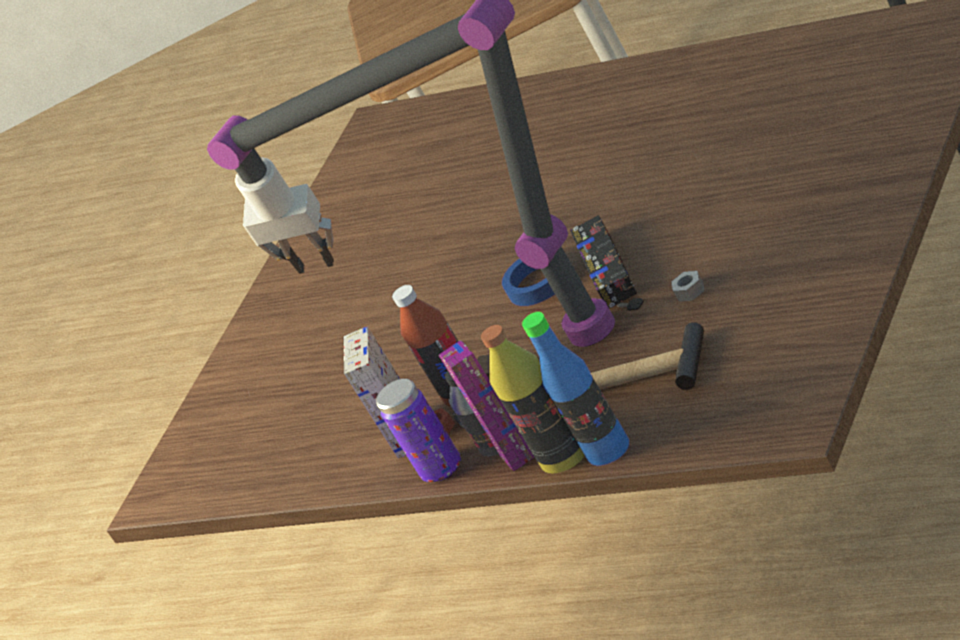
The nut near (688, 286) is how far from the camera, in metres? 4.22 m
In this picture, how far from the camera is the jar near (418, 430), in metres? 4.12 m
From the camera's point of view, how much farther is point (507, 515) than the bottle near (426, 337), in metres? 0.90 m
